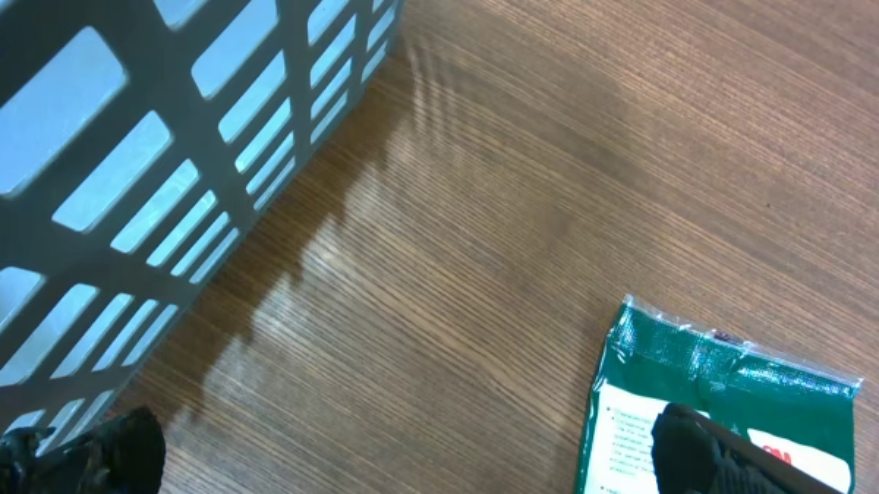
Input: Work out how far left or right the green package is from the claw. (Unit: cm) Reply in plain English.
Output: Something like 18.6 cm right.
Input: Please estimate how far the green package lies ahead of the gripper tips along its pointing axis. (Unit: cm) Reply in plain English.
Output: That'd be 11.5 cm.
